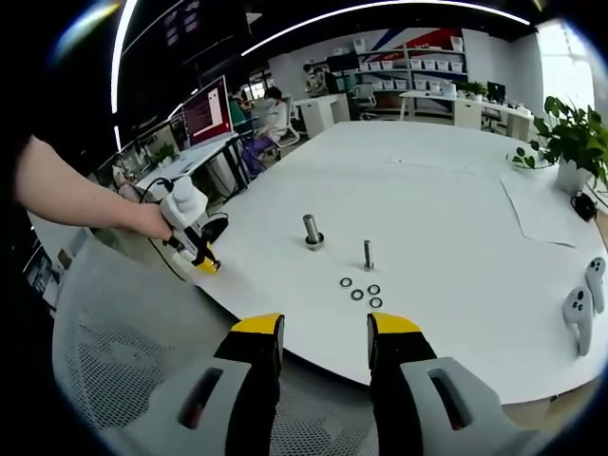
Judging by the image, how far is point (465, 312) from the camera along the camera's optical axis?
0.208 m

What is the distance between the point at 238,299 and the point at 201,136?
2.443ft

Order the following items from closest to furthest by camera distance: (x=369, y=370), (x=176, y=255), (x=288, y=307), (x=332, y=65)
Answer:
1. (x=369, y=370)
2. (x=288, y=307)
3. (x=176, y=255)
4. (x=332, y=65)

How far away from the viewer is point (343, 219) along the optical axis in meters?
0.422

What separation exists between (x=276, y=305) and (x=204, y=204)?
8.33 inches

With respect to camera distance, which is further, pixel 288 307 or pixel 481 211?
pixel 481 211

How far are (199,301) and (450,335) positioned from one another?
44.1cm

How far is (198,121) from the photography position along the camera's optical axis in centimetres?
68.1

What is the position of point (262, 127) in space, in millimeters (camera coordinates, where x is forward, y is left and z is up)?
(2364, 725, 1319)

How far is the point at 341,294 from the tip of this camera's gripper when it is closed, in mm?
172

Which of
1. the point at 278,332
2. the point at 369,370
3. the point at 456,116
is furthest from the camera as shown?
the point at 456,116

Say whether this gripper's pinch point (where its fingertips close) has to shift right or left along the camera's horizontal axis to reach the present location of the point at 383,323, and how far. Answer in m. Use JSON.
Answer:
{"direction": "right", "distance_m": 0.023}

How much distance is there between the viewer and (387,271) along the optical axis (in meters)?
0.301

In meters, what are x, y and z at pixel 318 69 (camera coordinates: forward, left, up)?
(3.828, -0.032, 3.872)

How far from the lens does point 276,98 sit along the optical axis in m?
2.179

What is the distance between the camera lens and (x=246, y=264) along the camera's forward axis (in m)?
0.386

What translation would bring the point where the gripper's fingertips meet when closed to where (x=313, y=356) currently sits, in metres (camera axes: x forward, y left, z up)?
(0.097, 0.017, -0.115)

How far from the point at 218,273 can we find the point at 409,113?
17.839ft

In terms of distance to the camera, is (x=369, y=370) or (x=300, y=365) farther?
(x=300, y=365)

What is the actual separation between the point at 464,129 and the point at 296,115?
3.617 metres

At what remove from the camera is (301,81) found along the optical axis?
4.481 meters

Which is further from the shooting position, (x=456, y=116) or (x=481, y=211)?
(x=456, y=116)

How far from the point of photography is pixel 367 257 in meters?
0.300

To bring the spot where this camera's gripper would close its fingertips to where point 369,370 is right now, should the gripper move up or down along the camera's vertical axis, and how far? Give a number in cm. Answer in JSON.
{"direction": "down", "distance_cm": 12.0}

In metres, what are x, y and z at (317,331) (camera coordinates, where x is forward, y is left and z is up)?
(0.253, -0.001, -0.144)

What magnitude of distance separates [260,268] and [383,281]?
22.4cm

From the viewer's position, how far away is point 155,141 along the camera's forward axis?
315.6cm
